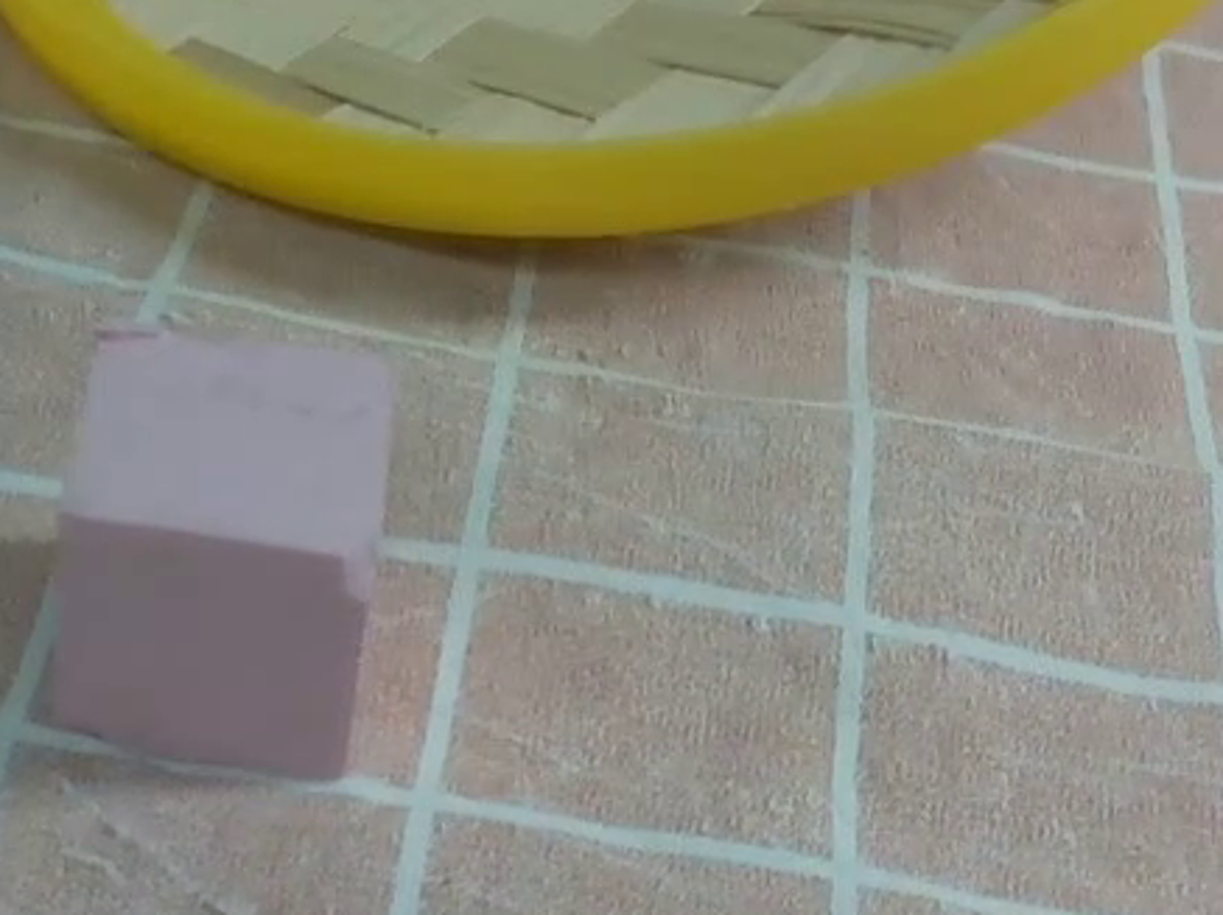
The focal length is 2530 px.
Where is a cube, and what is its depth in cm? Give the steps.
Position in the image: (222, 507)
Opposite edges: (191, 760), (243, 341)
Span in the image = sqrt((243 - 191)**2 + (760 - 341)**2) = 422 px
True span ~ 4.7 cm
Distance from the camera = focal length * true span / span in the image = 2530 * 4.7 / 422 = 28.2 cm
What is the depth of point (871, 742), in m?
0.299
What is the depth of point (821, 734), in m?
0.299
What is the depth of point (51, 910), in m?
0.268
